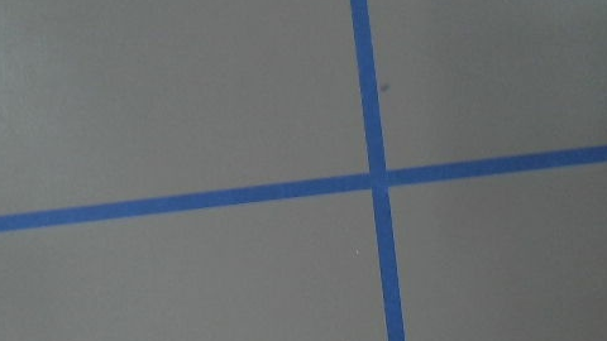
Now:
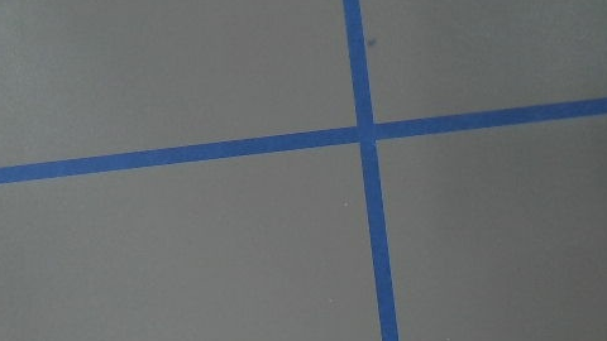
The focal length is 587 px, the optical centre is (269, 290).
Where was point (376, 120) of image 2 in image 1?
[388, 167]
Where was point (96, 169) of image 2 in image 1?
[106, 217]
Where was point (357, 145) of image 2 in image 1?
[369, 192]
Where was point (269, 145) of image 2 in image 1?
[281, 192]
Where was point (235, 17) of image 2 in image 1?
[246, 62]
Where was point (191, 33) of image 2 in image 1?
[201, 79]
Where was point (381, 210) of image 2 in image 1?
[394, 257]
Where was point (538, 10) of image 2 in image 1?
[554, 53]
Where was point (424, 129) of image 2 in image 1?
[438, 175]
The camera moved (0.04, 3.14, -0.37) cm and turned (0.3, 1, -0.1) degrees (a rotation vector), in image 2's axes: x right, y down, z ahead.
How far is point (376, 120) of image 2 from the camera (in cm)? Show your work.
Match in image 1: (388, 167)
Lens distortion: small
With the camera's turn undone = (388, 167) rotated by (-0.3, -1, 0.1) degrees = (377, 171)
Disparity in y = 171 - 120 = 51 px
Pixels from centre = 171 - 290 = -119 px
Depth = (focal length * move down - pixels from centre * move ahead) / disparity = (587 * 3.14 - (-119) * (-0.37)) / 51 = (1843.18 - 44.03) / 51 = 1799.15 / 51 = 35.3 cm
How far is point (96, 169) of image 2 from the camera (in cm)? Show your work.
Match in image 1: (106, 217)
Lens distortion: small
With the camera's turn undone = (106, 217) rotated by (-0.3, -1, 0.1) degrees = (95, 219)
Disparity in y = 219 - 169 = 50 px
Pixels from centre = 219 - 290 = -71 px
Depth = (focal length * move down - pixels from centre * move ahead) / disparity = (587 * 3.14 - (-71) * (-0.37)) / 50 = (1843.18 - 26.27) / 50 = 1816.91 / 50 = 36.3 cm
